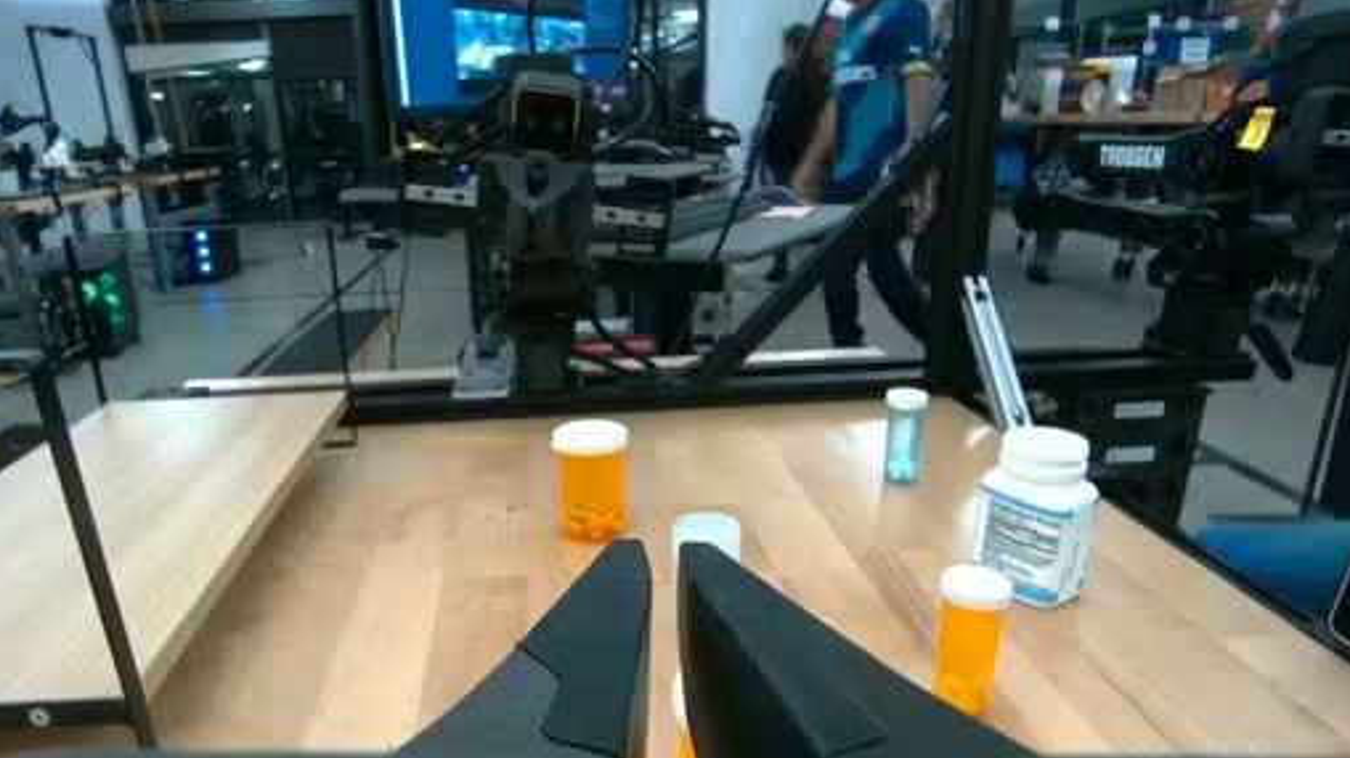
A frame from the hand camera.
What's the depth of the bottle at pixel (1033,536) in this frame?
425 millimetres
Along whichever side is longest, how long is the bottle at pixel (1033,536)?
88 millimetres
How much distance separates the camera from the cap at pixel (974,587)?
340 millimetres
